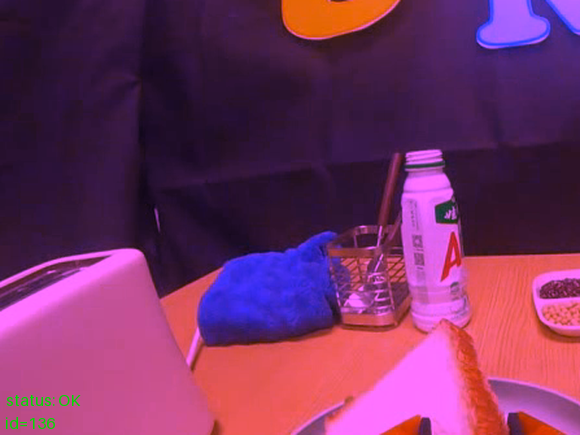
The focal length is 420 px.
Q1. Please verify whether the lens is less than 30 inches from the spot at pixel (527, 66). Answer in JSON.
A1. {"result": true}

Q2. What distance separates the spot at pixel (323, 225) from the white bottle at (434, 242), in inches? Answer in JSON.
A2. {"result_in": 16.2}

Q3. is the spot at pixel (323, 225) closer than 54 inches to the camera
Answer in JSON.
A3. {"result": true}

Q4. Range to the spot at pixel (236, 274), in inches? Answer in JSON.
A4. {"result_in": 20.8}

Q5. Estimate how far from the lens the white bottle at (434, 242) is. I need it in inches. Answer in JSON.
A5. {"result_in": 15.1}

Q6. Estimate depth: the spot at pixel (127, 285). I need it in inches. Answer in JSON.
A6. {"result_in": 9.7}

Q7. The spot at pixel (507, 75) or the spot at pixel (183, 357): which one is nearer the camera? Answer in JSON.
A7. {"result": "spot at pixel (183, 357)"}

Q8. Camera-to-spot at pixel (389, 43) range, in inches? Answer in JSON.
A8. {"result_in": 25.8}

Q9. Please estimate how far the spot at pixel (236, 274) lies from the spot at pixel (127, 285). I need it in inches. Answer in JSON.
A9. {"result_in": 11.3}

